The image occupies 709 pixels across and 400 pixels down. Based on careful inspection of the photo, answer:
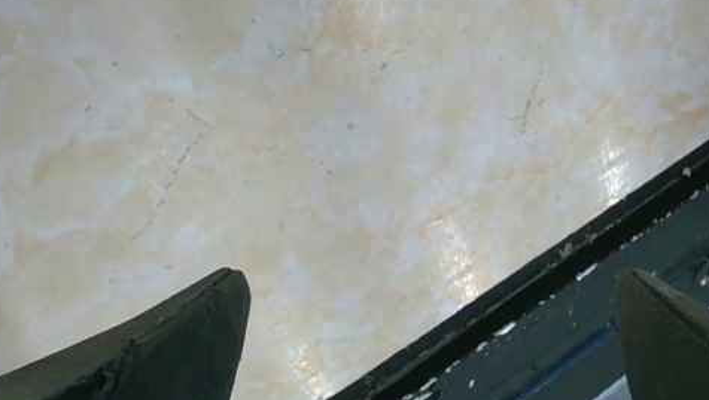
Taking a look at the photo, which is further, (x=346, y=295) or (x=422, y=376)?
(x=422, y=376)

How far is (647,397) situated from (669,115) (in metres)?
0.29

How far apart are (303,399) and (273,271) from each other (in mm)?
82

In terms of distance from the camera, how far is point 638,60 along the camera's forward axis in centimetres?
33.2

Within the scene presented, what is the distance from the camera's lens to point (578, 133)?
0.34 meters

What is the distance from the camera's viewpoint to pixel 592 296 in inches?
15.76

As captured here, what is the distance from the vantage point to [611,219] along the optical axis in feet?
1.26

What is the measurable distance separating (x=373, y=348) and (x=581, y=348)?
6.47 inches

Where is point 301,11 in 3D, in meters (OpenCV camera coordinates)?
(-0.019, -0.071, 0.248)

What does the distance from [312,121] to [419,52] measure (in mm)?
55

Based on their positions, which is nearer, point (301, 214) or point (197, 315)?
point (197, 315)

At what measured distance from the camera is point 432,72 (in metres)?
0.28

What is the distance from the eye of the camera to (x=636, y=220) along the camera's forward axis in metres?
0.39

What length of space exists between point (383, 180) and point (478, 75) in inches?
2.59

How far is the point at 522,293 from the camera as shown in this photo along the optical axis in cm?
37.3

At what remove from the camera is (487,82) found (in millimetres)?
297

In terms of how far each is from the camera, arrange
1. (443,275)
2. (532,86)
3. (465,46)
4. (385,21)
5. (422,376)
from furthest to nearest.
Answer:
(422,376)
(443,275)
(532,86)
(465,46)
(385,21)

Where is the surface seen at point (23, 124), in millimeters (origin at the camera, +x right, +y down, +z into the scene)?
(-109, -25, 227)

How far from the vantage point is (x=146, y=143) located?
246mm

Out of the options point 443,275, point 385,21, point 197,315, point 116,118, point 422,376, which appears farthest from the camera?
point 422,376

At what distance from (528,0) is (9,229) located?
0.23 metres

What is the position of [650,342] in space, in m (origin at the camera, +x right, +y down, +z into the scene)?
(0.058, 0.028, 0.119)
